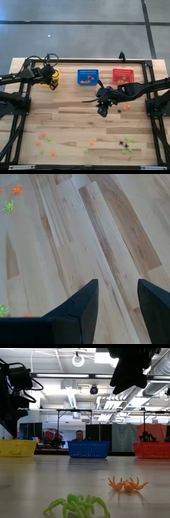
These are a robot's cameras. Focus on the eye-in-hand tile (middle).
[request] Q: how far are the fingertips from the loose spider seen at 8,206?
[reply] 396 mm.
